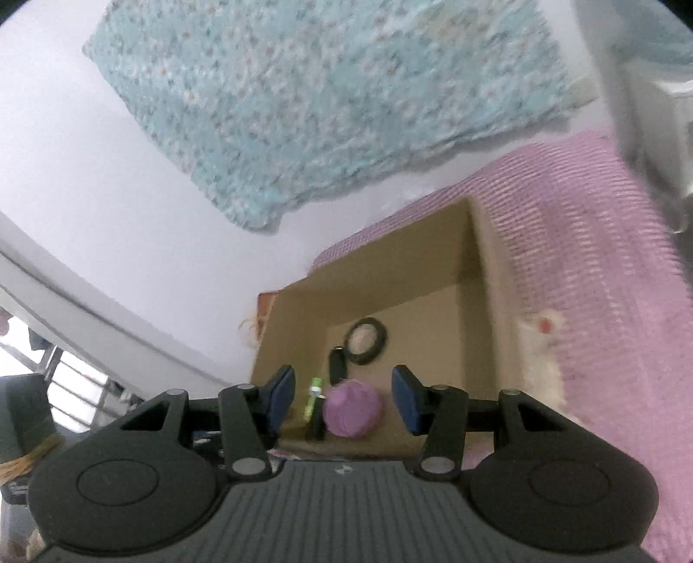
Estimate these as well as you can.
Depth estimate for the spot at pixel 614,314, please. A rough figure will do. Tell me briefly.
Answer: I'd estimate 21 cm.
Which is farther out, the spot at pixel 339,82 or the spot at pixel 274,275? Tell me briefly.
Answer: The spot at pixel 274,275 is more distant.
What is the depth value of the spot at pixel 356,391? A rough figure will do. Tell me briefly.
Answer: The spot at pixel 356,391 sits about 34 cm away.
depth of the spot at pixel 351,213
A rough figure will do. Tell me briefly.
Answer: About 112 cm.
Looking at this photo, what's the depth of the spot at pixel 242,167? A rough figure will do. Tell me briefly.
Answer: I'd say 101 cm.
